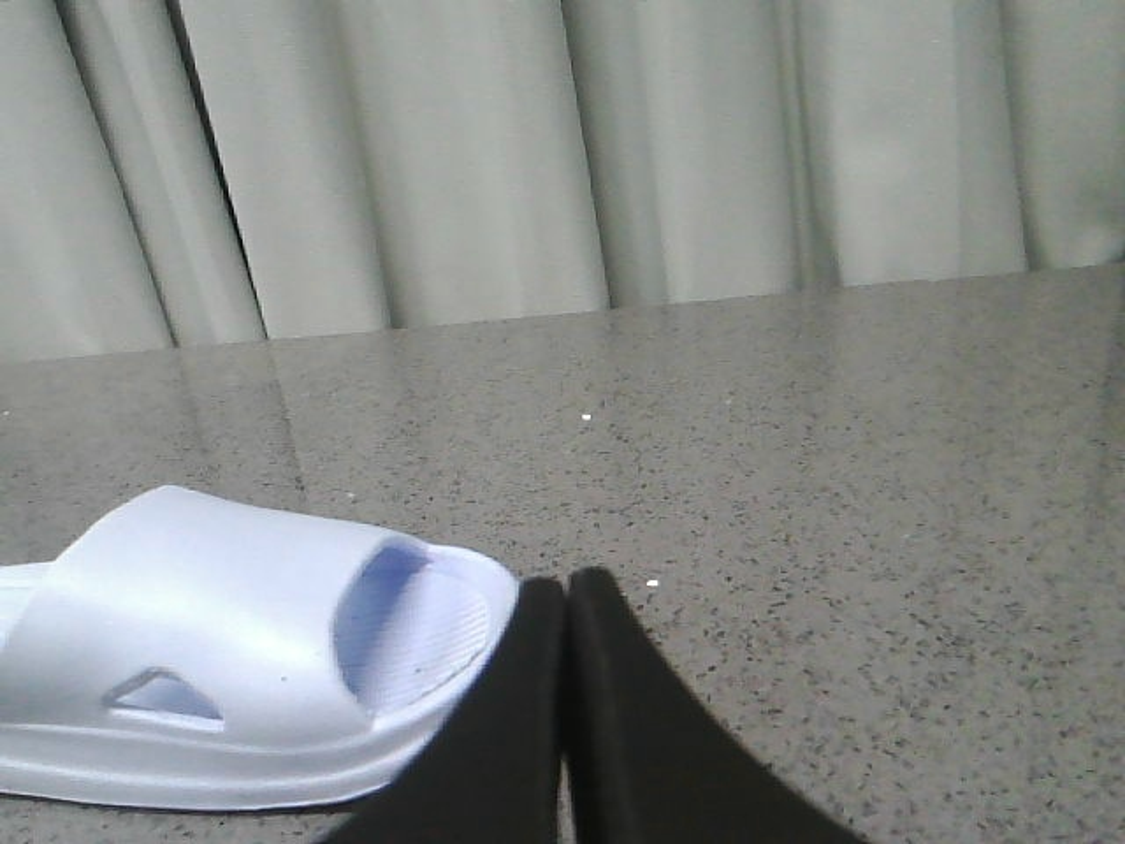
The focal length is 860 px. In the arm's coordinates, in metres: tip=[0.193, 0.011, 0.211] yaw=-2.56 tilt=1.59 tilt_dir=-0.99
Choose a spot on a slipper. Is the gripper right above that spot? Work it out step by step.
Slipper: at (217, 654)
Where the gripper would land: below the image
Offset right in the image ≈ -0.097 m
Offset up in the image ≈ 0.088 m
Image right, in the arm's axes = (cos(yaw), sin(yaw)) = (cos(-2.56), sin(-2.56)) = (-0.836, -0.549)
Image up, in the arm's axes = (-sin(yaw), cos(yaw)) = (0.549, -0.836)
Move = offset right × image right + offset up × image up = -0.097 × (-0.836, -0.549) + 0.088 × (0.549, -0.836) = (0.129, -0.020) m
Target = tip + move = (0.193, 0.011) + (0.129, -0.020) = (0.322, -0.009) m
Length of the move = √(0.129² + (-0.020)²) = 0.131 m
Lined up (within 0.02 m)? 0.131 ≥ 0.02, so no
